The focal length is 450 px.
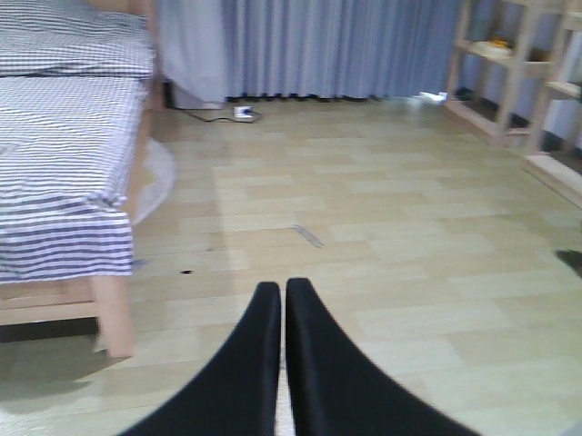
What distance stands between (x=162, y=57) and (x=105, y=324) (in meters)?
2.08

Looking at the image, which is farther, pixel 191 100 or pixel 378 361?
pixel 191 100

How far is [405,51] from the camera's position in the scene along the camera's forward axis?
10.778 feet

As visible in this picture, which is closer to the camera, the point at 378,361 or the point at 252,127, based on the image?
the point at 378,361

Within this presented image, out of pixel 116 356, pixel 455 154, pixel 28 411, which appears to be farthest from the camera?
pixel 455 154

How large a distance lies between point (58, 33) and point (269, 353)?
2485 mm

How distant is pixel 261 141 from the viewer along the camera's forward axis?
2.64m

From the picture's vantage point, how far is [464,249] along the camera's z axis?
70.27 inches

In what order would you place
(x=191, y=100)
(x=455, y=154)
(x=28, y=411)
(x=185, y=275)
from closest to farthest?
(x=28, y=411)
(x=185, y=275)
(x=455, y=154)
(x=191, y=100)

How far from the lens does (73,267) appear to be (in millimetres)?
1046

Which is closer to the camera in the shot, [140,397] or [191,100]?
[140,397]

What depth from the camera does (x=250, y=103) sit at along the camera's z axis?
3.23m

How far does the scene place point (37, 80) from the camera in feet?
5.81

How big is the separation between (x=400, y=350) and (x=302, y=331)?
1340 mm

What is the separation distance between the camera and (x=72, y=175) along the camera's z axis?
109.6 centimetres

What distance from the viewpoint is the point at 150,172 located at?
7.183 ft

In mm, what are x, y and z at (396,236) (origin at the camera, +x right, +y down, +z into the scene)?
(465, 148, 1831)

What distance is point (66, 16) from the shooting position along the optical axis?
2.38 metres

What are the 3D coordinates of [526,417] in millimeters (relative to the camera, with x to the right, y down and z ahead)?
(620, 551, 1153)

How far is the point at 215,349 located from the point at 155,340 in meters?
0.17

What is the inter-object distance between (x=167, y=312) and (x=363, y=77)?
245.0 centimetres

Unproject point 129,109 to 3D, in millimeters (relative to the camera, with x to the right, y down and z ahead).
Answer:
(-530, -318, 1579)

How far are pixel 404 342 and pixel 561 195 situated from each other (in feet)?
4.63
